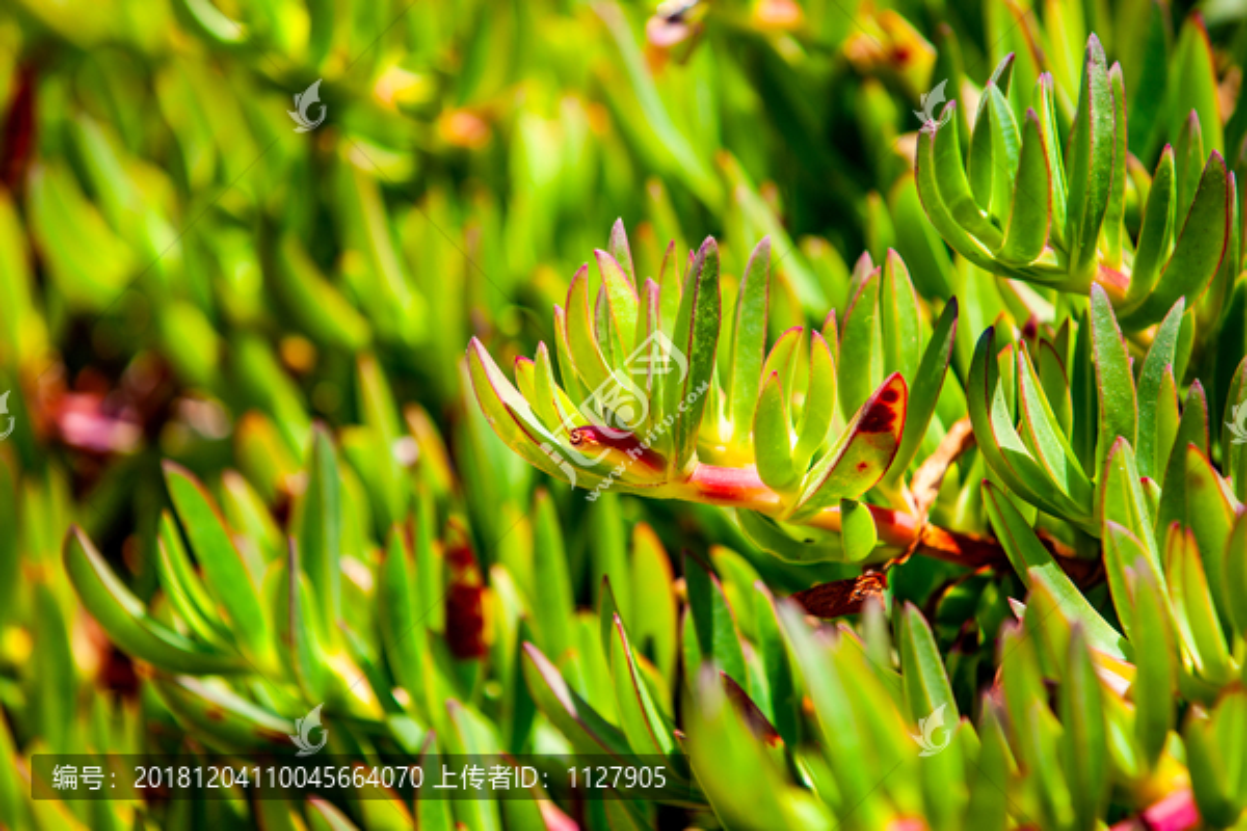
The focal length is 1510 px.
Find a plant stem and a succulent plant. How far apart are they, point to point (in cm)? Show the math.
Plant stem: pixel (828, 520), depth ≈ 38.5 cm
Succulent plant: pixel (738, 401), depth ≈ 38.4 cm
Difference across the image ≈ 3.8 cm
Depth difference = 38.5 - 38.4 = 0.1 cm
Distance = sqrt(difference across the image^2 + depth difference^2) = sqrt(3.8^2 + 0.1^2) = 3.8 cm
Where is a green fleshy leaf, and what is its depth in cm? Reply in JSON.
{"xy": [1090, 163], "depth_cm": 37.1}
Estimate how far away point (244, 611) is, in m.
0.468
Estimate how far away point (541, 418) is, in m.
0.370
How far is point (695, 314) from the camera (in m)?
0.348
